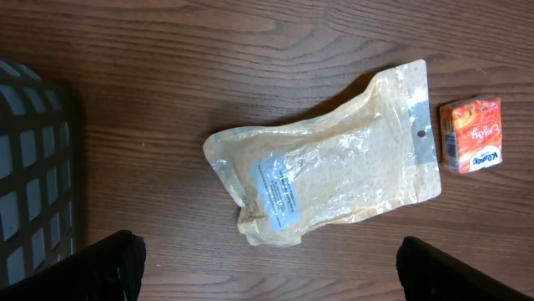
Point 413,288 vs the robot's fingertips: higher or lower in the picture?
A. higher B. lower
B
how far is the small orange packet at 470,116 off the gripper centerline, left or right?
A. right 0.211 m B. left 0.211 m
A
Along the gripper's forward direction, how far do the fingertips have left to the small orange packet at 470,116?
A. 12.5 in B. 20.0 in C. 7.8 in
C
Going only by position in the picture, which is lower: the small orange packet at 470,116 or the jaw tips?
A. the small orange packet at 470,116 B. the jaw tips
B
